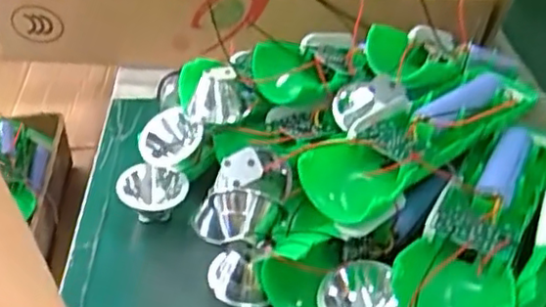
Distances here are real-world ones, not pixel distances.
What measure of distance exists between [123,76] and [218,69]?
16.1cm

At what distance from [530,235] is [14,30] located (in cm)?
42.3

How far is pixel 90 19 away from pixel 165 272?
246 mm

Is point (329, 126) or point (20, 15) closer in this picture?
point (329, 126)

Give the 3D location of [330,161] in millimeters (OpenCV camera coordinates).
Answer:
(30, 5, 364)

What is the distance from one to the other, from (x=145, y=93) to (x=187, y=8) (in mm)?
78

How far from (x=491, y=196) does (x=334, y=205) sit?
77 millimetres

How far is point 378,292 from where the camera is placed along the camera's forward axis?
355mm

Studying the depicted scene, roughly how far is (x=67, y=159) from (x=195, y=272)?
45.1 cm

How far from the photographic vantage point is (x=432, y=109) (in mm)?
380

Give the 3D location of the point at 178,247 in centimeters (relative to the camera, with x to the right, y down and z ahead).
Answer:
(-5.9, 5.9, 40.0)

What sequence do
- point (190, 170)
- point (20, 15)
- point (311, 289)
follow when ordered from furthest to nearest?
1. point (20, 15)
2. point (190, 170)
3. point (311, 289)

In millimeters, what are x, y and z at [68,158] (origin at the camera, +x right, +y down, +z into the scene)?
(-253, 7, 779)

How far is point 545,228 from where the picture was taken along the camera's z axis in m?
0.34

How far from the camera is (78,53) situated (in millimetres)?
553

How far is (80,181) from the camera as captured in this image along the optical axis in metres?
0.77

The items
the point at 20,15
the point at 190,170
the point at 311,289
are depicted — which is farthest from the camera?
the point at 20,15

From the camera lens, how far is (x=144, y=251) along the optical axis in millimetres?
398

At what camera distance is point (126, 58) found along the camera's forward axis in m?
0.55

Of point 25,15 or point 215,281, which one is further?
point 25,15

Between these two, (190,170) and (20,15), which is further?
(20,15)

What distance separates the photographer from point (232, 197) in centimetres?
35.0

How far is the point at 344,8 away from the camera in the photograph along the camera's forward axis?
0.50 meters
